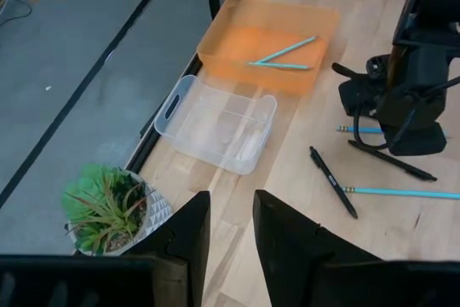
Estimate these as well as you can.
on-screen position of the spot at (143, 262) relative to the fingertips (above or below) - below
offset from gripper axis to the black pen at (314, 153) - right 186 millimetres / down 112 millimetres
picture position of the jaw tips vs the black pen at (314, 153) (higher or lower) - lower
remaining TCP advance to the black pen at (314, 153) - 376 millimetres
